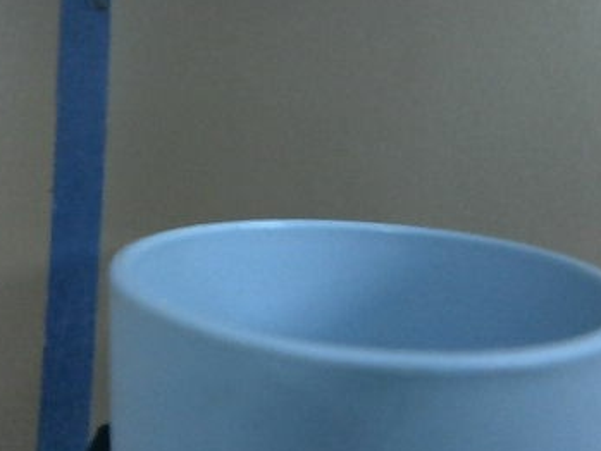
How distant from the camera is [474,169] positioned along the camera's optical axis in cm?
17.7

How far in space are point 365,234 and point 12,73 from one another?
7.6 cm

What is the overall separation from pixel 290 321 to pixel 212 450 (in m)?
0.06

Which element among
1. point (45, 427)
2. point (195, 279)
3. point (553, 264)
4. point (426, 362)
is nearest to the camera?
point (426, 362)

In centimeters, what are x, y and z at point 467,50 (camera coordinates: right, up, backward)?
(3.7, 3.9, -17.5)

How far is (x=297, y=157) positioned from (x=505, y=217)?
0.161 ft

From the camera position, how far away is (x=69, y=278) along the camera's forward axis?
0.523ft

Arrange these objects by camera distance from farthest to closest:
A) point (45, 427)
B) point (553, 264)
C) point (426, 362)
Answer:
point (553, 264) → point (45, 427) → point (426, 362)

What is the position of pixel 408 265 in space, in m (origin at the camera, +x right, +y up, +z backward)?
(0.020, -0.007, -0.150)

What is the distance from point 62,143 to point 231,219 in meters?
0.04

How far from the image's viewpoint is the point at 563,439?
0.356 feet

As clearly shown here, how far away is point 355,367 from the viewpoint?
8.6cm

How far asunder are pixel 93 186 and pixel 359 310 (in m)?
0.06

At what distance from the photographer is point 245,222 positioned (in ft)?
0.49

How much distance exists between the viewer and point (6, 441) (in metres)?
0.16

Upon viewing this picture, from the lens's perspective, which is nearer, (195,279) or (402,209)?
(195,279)

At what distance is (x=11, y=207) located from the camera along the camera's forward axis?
156 mm

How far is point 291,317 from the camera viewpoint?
0.477 feet

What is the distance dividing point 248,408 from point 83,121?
90 millimetres

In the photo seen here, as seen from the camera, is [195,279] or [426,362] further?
[195,279]

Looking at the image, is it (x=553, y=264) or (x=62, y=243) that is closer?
(x=62, y=243)

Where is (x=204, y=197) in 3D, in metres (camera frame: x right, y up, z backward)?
(-0.020, 0.006, -0.164)

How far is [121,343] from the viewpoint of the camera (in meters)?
0.10
